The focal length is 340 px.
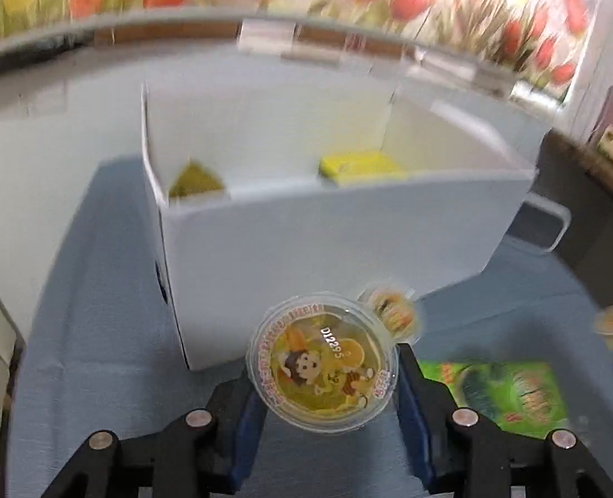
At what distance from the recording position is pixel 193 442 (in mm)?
66

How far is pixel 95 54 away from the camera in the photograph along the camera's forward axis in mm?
346

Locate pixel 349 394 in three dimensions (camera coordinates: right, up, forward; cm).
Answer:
(1.2, -4.2, 9.2)

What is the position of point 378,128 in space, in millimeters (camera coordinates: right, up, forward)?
(85, 148, 392)

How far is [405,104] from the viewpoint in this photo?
0.363 m

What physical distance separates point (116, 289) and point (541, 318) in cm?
37.9

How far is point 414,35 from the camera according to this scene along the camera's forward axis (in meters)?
0.442

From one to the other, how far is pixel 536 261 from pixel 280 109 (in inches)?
13.63

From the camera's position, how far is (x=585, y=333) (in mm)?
265

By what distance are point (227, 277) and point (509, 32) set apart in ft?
2.197

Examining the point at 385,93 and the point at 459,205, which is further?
the point at 385,93

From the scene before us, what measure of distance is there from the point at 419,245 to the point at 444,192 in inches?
1.62

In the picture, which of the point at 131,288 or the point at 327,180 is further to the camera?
the point at 327,180

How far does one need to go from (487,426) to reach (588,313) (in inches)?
14.39

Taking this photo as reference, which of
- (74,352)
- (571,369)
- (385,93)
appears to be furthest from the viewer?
(385,93)

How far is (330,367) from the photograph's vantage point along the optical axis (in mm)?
98

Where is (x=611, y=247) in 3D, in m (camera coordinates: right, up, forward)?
(1.159, 0.022, 0.921)

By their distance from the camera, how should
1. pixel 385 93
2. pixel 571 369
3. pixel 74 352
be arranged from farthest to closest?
pixel 385 93, pixel 571 369, pixel 74 352

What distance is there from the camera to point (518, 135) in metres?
0.597

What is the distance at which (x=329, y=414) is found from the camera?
0.287ft

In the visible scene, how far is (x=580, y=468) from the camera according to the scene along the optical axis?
0.140 ft

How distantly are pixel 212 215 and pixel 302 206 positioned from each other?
40mm
